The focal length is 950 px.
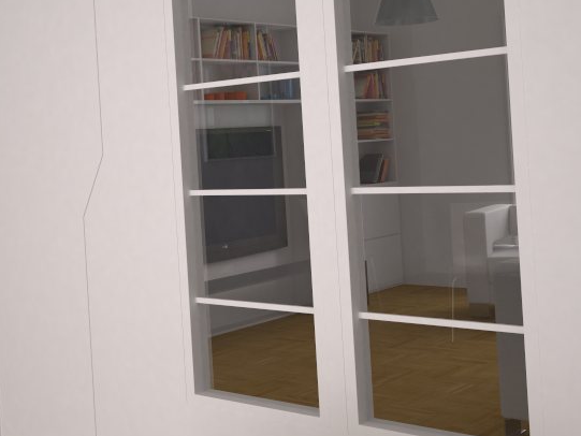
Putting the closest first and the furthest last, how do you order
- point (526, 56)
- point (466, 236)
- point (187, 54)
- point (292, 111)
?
point (526, 56)
point (466, 236)
point (292, 111)
point (187, 54)

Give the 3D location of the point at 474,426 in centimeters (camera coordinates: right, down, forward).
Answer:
(55, 63, 298)

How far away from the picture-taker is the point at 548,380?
2.76m

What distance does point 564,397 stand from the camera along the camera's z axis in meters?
2.74

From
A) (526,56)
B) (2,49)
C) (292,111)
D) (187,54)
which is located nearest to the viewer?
(526,56)

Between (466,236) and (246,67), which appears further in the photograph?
(246,67)

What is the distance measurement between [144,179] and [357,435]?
129 centimetres

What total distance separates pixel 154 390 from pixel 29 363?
0.83 metres

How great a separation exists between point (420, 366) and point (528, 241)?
1.92 ft

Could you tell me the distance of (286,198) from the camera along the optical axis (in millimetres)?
3356

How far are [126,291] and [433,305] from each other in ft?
4.61

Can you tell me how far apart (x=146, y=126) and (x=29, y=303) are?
3.74 ft

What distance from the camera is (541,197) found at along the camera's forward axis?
2710mm

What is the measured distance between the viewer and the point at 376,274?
3.15 metres

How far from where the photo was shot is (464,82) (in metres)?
2.87

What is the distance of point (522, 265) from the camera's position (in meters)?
2.77

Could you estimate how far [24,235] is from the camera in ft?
14.1

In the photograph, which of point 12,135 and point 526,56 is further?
point 12,135

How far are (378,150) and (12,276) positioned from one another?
6.85ft

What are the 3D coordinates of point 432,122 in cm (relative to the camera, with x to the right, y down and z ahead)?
(44, -30, 296)

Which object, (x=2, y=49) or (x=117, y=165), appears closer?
(x=117, y=165)

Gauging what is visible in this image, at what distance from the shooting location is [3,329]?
4.46 metres

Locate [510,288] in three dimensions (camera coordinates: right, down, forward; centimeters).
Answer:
(64, 20, 285)
